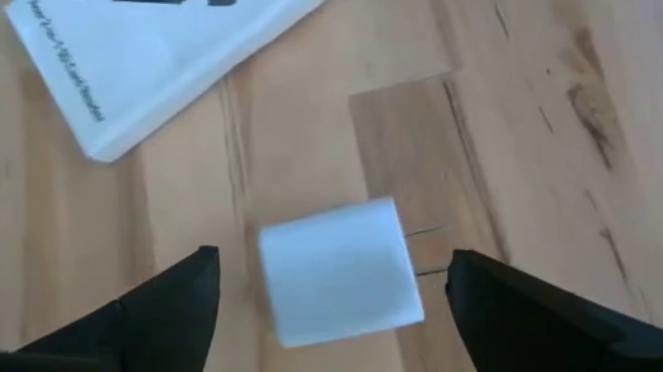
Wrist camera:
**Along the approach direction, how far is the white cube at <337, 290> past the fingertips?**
Approximately 9 millimetres.

